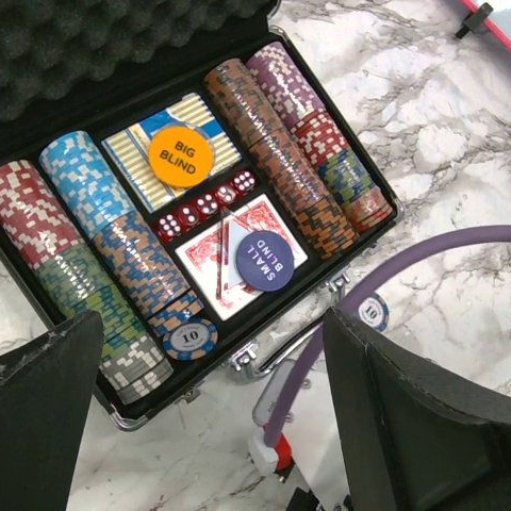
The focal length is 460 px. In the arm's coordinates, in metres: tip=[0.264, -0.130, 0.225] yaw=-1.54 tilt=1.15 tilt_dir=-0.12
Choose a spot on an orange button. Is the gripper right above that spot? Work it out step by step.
Orange button: pixel (181, 153)
Where the gripper would land: (142, 349)
Offset right in the picture ≈ 0.022 m
Offset up in the picture ≈ 0.144 m
Picture right, in the arm's axes = (cos(yaw), sin(yaw)) = (cos(-1.54), sin(-1.54)) = (0.031, -1.000)
Picture up, in the arm's axes = (-sin(yaw), cos(yaw)) = (1.000, 0.031)
Move = offset right * picture right + offset up * picture up = 0.022 * (0.031, -1.000) + 0.144 * (1.000, 0.031) = (0.145, -0.018) m
New position = tip + move = (0.264, -0.130) + (0.145, -0.018) = (0.409, -0.148) m
Distance to move = sqrt(0.145^2 + (-0.018)^2) = 0.146 m
Lined up (within 0.02 m)? 0.146 >= 0.02, so no
